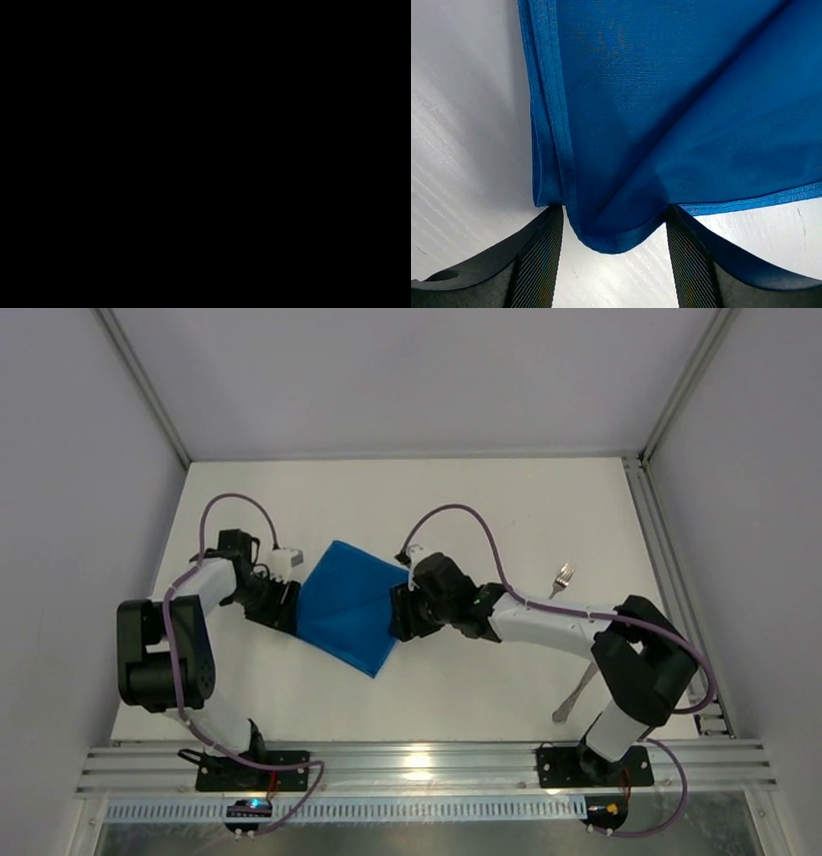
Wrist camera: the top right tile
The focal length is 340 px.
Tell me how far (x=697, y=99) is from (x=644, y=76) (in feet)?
0.084

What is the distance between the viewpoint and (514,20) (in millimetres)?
114

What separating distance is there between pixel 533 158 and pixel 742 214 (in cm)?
11.8

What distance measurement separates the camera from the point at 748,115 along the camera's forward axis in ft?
0.483

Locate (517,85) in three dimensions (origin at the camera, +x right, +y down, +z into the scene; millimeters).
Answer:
(-36, -25, 123)

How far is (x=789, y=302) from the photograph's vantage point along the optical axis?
45 mm

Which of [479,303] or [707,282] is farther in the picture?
[707,282]

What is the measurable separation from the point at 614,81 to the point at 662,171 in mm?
44

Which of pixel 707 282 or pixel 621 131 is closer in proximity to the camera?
pixel 707 282

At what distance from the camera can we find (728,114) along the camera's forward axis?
143mm

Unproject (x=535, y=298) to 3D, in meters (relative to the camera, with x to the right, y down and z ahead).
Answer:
(-0.025, 0.044, 0.101)

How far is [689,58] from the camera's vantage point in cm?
13.2

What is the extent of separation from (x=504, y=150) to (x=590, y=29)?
0.184ft

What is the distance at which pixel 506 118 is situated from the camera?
12.7cm

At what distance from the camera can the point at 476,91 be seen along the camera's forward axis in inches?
4.74

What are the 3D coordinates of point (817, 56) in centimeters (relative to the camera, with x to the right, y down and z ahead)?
(8.6, -4.1, 14.3)

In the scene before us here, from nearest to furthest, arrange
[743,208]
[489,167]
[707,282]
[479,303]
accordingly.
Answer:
[479,303] → [707,282] → [489,167] → [743,208]

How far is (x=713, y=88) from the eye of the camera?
13.9 cm

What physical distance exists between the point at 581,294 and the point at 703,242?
10.5 centimetres

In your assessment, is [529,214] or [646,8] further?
[529,214]

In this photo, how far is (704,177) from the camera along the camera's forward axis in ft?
0.507

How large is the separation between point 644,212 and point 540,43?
0.083m

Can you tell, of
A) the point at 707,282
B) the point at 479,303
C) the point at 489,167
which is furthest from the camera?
the point at 489,167
